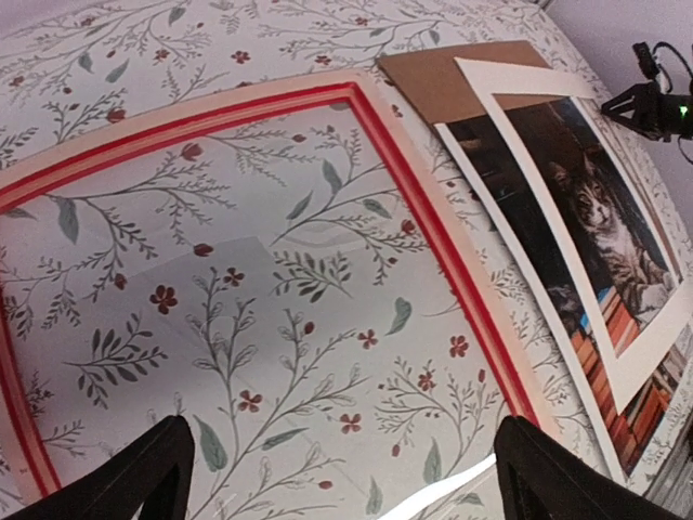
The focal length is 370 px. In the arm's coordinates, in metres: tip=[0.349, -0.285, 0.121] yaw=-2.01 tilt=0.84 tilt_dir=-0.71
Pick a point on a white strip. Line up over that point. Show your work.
White strip: at (431, 493)
Going straight down, the gripper lands at: (285, 410)
Gap right in the image ~ 0.097 m
Gap up in the image ~ -0.061 m
Image right, in the arm's axes = (cos(yaw), sin(yaw)) = (cos(-2.01), sin(-2.01)) = (-0.425, -0.905)
Image up, in the arm's axes = (-sin(yaw), cos(yaw)) = (0.905, -0.425)
Move = gap right * image right + gap up * image up = 0.097 * (-0.425, -0.905) + (-0.061) * (0.905, -0.425) = (-0.096, -0.062) m
Goal = tip + move = (0.349, -0.285) + (-0.096, -0.062) = (0.253, -0.347) m
Length of the move = sqrt((-0.096)**2 + (-0.062)**2) = 0.114 m
Lined up before the move (within 0.02 m)? 0.114 >= 0.02, so no
